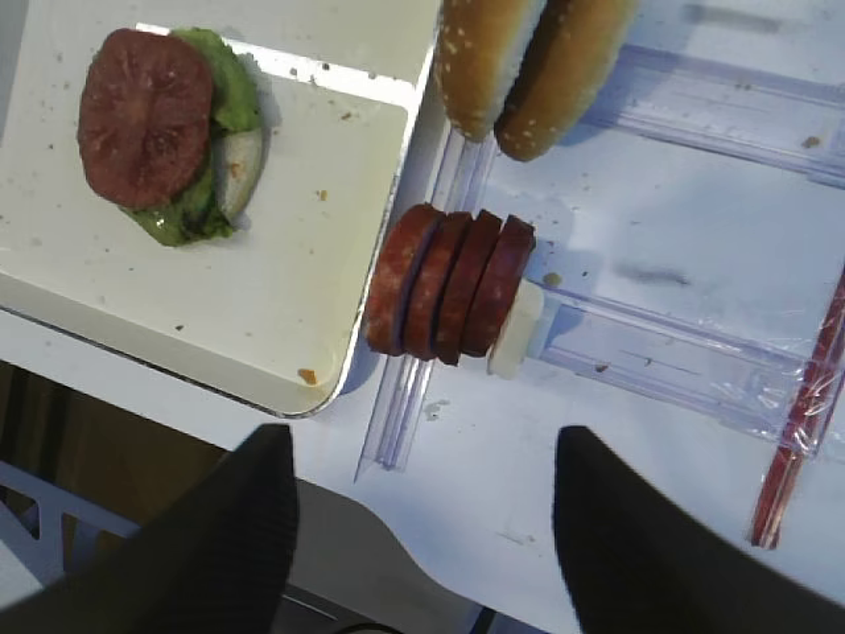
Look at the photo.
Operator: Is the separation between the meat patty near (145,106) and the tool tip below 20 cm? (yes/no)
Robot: No
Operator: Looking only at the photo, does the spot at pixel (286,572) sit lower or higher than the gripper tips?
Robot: Lower
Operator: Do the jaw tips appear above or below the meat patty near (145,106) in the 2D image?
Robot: Below
